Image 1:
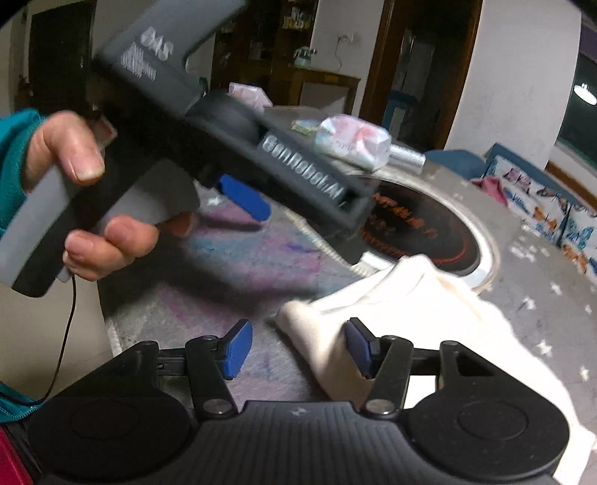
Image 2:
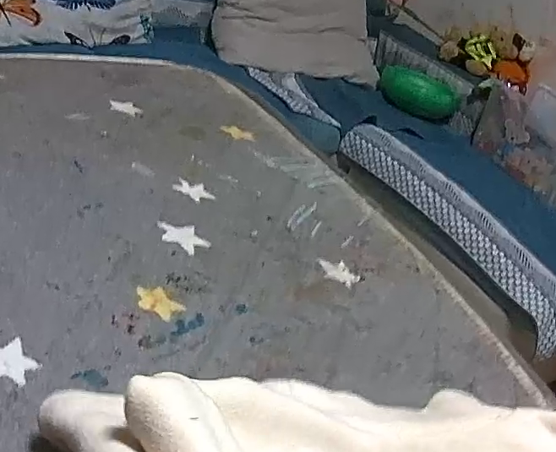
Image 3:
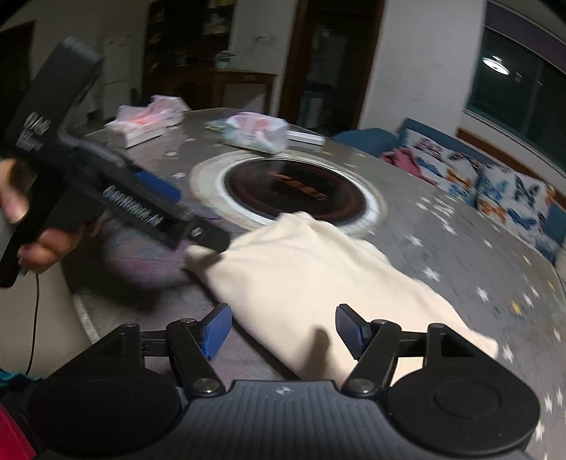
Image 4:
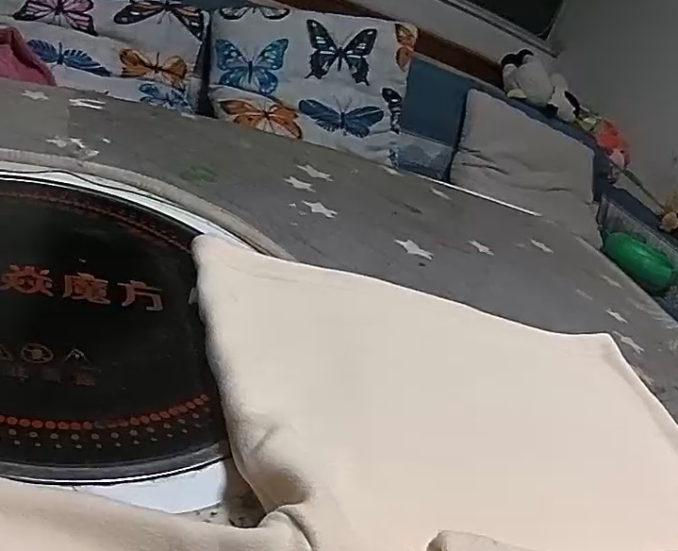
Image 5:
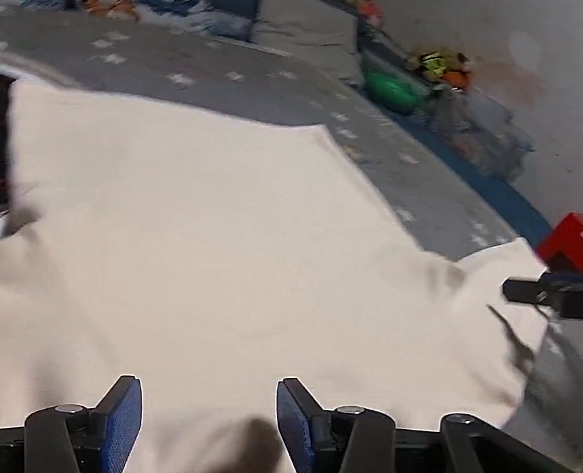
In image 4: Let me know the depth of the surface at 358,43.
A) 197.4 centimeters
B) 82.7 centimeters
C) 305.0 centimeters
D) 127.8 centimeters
A
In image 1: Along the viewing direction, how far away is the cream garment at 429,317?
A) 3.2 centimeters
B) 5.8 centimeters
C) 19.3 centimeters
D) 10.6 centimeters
C
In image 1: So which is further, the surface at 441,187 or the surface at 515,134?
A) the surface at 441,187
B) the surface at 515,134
B
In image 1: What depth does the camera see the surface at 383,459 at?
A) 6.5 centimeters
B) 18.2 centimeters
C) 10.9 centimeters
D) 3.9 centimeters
D
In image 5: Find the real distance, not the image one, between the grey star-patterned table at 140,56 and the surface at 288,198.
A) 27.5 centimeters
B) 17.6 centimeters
A
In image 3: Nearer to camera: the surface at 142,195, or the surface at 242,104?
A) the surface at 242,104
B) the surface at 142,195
B
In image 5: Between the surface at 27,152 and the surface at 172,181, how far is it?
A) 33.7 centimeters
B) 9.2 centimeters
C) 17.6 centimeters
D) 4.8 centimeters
B
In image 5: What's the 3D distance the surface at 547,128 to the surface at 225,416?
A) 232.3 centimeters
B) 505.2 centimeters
A
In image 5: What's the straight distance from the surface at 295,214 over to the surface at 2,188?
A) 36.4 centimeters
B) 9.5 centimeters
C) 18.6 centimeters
C
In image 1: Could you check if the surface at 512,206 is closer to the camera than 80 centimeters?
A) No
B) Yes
A
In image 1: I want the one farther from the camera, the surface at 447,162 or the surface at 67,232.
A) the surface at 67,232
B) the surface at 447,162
B
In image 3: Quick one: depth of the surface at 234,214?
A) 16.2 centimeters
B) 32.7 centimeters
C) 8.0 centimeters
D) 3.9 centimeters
B
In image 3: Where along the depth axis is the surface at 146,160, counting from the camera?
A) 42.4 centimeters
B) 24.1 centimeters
A
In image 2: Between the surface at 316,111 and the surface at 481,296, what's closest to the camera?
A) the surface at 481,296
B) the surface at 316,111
A
